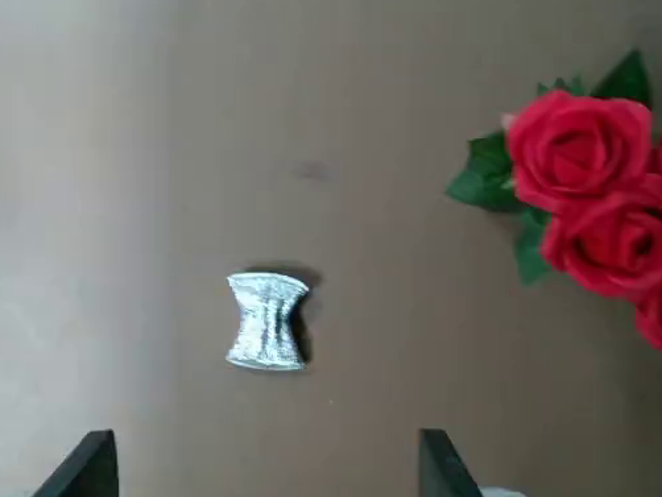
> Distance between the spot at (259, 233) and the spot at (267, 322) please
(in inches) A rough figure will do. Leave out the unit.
4
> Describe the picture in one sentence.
A small shiny silver object, pinched in at the middle, lies on a plain brownish-grey surface with rose-like blooms and green leaves at the right, and two dark gripper fingers show at the bottom.
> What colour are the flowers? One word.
Red
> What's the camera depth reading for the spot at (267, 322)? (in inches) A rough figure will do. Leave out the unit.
24
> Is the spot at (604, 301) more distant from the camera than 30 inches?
No
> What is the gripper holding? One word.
Nothing
